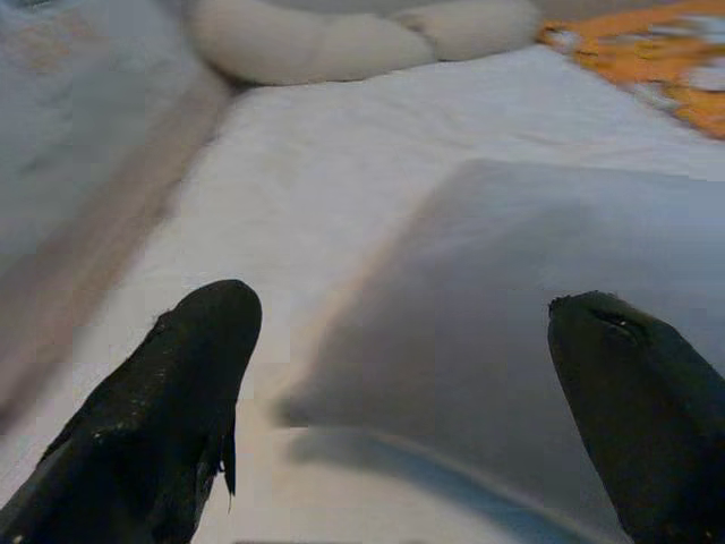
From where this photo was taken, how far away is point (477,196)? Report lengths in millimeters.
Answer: Roughly 284 millimeters
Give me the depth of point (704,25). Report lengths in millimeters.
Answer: Roughly 960 millimeters
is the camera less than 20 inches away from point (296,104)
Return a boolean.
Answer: False
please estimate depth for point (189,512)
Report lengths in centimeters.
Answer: Roughly 7.1 centimeters
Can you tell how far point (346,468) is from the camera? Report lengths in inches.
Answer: Roughly 12.1 inches
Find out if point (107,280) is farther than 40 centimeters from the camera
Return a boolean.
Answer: True
